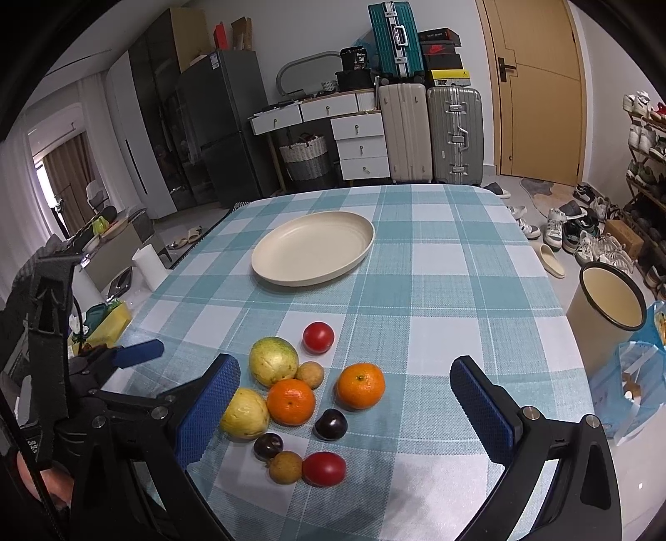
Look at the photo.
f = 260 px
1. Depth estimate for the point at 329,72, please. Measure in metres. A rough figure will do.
I'd say 1.5m.
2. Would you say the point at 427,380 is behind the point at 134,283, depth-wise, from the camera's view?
No.
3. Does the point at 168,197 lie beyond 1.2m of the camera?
Yes.
